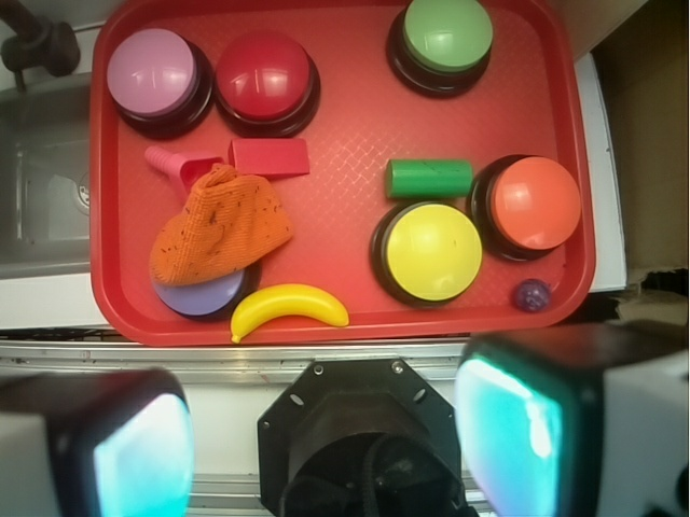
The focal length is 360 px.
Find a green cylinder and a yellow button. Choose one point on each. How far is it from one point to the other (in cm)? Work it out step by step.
Green cylinder: pixel (431, 178), depth ≈ 26.1 cm
Yellow button: pixel (433, 249), depth ≈ 25.1 cm
Gap across the image ≈ 5.3 cm
Depth gap = 26.1 - 25.1 = 1.0 cm
Total distance = √(gap across the image² + depth gap²) = √(5.3² + 1.0²) = 5.4 cm
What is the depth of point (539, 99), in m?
0.30
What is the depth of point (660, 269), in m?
0.28
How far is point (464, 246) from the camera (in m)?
0.25
